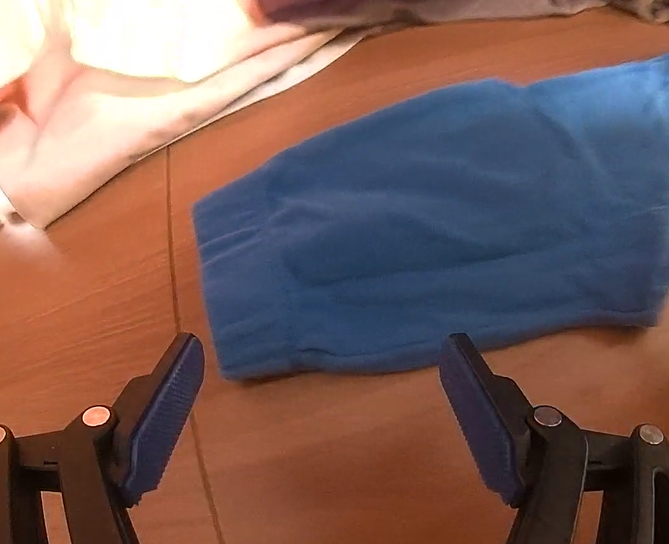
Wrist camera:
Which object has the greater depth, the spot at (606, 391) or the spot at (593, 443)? the spot at (606, 391)
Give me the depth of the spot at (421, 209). 21.1 centimeters
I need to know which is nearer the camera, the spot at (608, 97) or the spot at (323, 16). the spot at (608, 97)
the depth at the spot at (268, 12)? 32.4 centimeters
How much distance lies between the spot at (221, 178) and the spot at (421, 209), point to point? 16.2 centimeters
